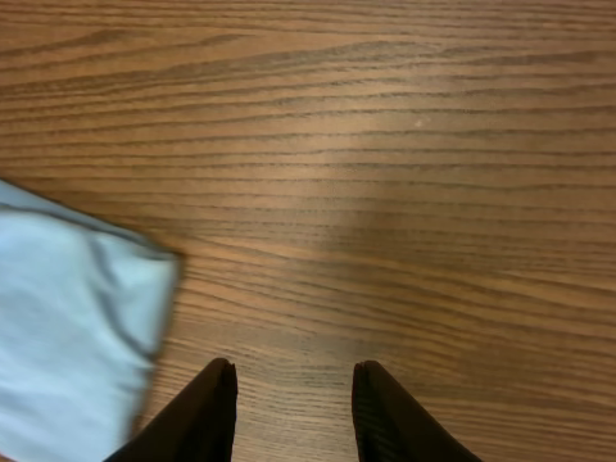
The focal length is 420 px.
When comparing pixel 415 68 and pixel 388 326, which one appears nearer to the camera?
pixel 415 68

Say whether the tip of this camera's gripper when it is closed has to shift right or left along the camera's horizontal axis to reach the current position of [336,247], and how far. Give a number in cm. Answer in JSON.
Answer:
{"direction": "right", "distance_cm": 2.1}

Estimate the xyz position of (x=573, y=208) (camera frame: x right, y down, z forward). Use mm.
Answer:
(142, -12, 228)

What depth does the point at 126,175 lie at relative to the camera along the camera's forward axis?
10.12 inches

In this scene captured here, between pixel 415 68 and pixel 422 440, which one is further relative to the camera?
pixel 415 68

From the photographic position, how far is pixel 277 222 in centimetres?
25.0

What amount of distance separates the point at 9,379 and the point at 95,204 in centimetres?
14.4

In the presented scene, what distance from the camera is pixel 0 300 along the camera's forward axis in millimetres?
281

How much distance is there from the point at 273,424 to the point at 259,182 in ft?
0.517

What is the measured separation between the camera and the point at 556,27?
214 mm

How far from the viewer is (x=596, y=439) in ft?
0.809

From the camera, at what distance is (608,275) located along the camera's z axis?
0.757 feet

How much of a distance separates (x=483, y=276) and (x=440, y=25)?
0.139 meters

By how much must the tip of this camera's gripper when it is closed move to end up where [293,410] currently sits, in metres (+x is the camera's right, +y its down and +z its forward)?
(-0.006, 0.081, 0.174)

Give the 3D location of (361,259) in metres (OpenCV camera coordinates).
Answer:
(0.031, 0.017, 0.247)

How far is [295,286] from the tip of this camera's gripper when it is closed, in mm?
160

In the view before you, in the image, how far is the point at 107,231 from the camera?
0.866 feet

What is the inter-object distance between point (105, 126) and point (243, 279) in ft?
0.420

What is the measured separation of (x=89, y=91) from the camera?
0.824 feet

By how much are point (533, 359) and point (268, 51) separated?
0.233 metres

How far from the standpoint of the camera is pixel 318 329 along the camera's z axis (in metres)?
0.257

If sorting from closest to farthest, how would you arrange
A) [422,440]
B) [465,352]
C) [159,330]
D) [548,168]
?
[422,440], [548,168], [465,352], [159,330]

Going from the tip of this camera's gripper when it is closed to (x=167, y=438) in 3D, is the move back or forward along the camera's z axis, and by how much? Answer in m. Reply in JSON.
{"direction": "back", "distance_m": 0.037}

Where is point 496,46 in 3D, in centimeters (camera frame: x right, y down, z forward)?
(9.8, -9.6, 21.9)

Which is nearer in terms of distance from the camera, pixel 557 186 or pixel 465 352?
pixel 557 186

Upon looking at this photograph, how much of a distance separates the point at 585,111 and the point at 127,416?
335mm

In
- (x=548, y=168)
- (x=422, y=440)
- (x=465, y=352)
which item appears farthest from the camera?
(x=465, y=352)
